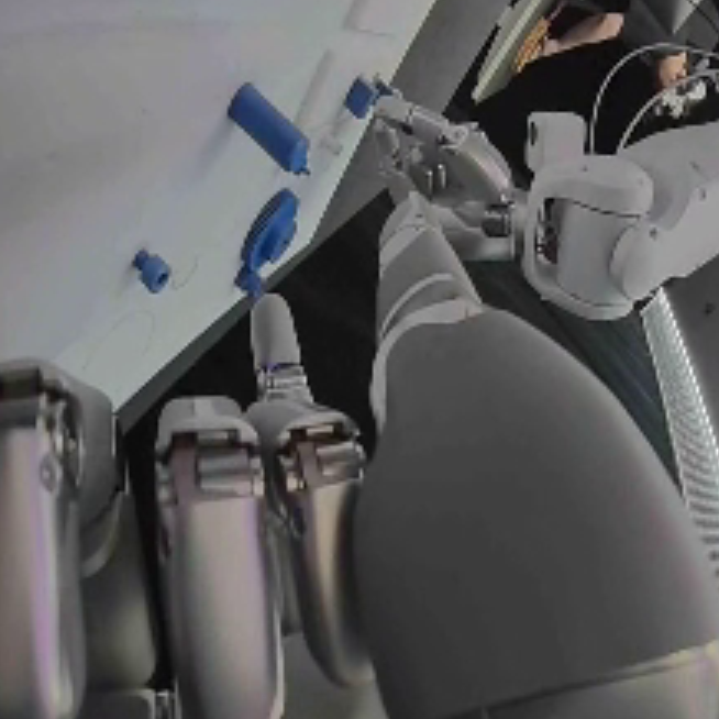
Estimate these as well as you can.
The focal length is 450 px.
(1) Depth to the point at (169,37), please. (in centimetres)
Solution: 13.3 cm.
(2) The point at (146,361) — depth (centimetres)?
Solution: 28.9 cm.
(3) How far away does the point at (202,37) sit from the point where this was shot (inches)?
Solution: 5.8 in.
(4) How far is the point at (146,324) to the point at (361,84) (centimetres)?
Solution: 20.7 cm.
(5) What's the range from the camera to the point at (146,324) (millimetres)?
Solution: 260 mm.
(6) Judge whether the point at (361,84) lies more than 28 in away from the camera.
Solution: Nope.
